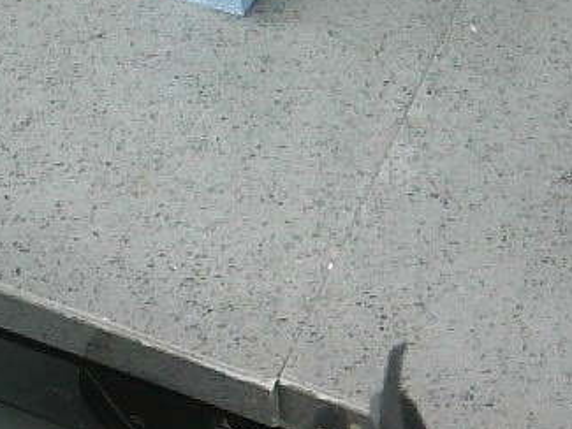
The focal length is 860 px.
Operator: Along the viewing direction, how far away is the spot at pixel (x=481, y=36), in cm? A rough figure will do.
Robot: 46 cm
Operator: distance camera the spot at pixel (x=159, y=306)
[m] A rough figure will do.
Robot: 0.36 m
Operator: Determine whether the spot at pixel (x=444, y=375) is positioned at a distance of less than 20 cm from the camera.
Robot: no
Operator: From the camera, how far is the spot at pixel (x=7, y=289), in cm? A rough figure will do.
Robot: 37 cm
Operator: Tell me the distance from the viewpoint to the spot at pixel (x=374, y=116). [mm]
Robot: 423 mm
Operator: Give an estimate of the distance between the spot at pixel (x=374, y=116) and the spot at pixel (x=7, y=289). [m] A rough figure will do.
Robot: 0.18 m
